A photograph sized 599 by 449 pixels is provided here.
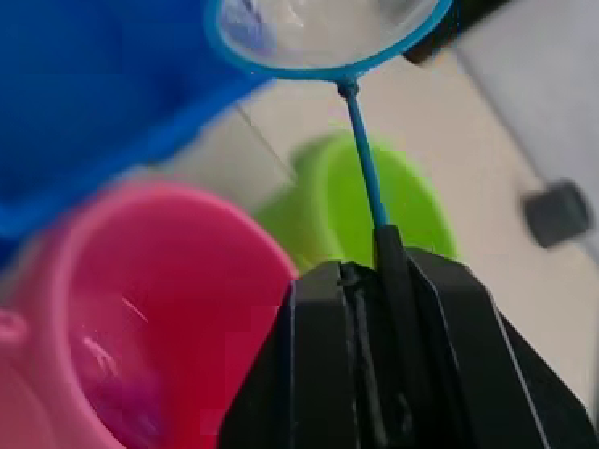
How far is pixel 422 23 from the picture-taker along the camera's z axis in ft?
0.604

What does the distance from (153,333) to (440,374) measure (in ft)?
0.739

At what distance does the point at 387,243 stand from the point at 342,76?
0.358 feet

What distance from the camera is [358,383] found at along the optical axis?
6.4cm

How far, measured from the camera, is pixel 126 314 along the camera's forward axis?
268 mm

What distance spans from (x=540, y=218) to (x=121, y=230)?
565mm

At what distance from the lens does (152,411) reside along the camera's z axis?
0.265 meters

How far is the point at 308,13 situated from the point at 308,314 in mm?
145

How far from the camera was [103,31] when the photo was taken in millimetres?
357

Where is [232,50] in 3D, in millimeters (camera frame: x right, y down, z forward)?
(-20, -52, 194)

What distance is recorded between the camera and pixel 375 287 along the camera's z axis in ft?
0.264

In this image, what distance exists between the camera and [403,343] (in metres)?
0.070

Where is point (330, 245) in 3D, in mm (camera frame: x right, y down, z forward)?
(14, 9, 268)

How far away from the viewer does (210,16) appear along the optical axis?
201 mm

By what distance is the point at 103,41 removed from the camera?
355 mm

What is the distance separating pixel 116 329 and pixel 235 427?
0.711 feet

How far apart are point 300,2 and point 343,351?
0.155 metres

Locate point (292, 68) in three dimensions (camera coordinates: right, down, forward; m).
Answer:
(-0.002, -0.046, 0.188)
